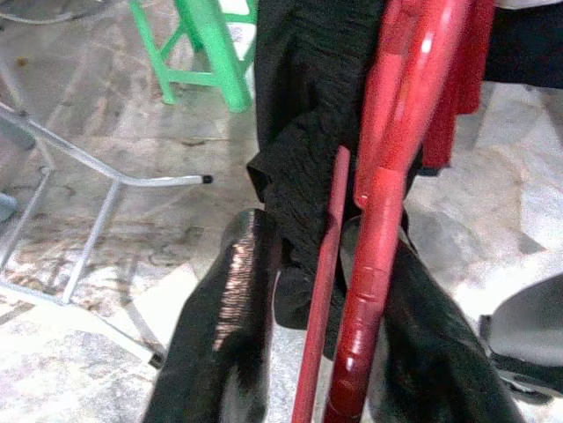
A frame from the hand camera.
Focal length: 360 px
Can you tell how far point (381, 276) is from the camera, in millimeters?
62 mm
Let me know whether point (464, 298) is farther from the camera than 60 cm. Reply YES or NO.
YES
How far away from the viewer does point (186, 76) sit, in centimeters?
114.0 cm
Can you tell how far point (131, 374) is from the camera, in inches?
32.5 in
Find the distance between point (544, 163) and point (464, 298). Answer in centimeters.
47.5 cm
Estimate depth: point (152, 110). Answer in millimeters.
1260 mm
